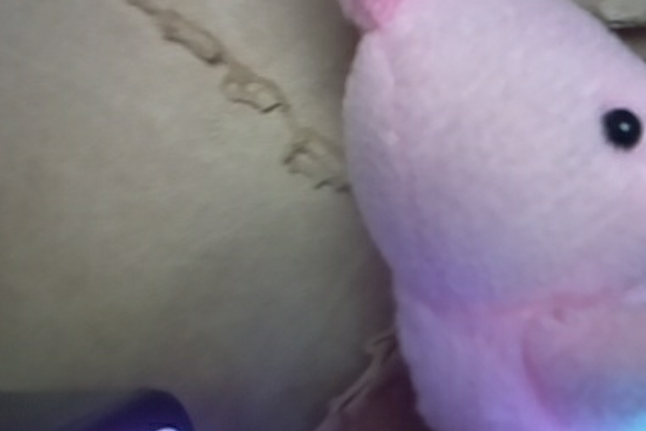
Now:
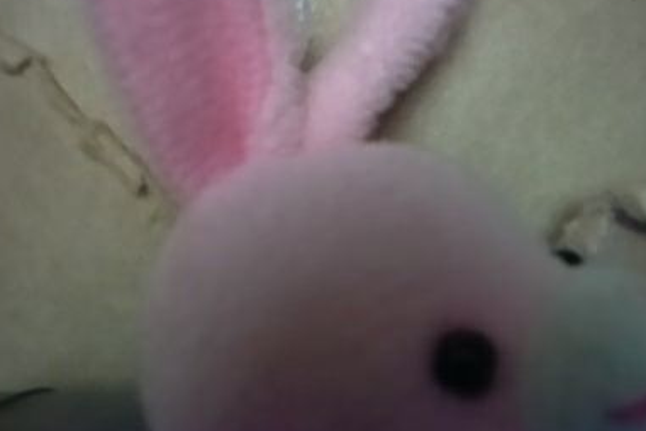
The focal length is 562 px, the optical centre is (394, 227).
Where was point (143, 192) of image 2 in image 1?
[215, 63]
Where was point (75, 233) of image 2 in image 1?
[163, 103]
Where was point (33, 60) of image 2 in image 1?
out of view
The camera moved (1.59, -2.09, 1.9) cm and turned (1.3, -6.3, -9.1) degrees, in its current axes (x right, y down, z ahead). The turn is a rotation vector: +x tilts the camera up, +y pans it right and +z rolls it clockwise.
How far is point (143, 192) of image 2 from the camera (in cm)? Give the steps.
Same point in image 1: (215, 63)
Lens distortion: small
With the camera's turn undone = (215, 63) rotated by (-1.3, 6.3, 9.1) degrees = (308, 60)
Disparity in x = 308 - 143 = 165 px
Pixels from centre = 308 - 394 = -86 px
Depth = (focal length * move right - pixels from centre * move ahead) / disparity = (562 * 1.59 - (-86) * 1.9) / 165 = (893.58 - (-163.4)) / 165 = 1056.98 / 165 = 6.4 cm
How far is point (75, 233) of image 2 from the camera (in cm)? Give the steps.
Same point in image 1: (163, 103)
Lens distortion: too large to triangulate
Estimated depth ~ 6.4 cm
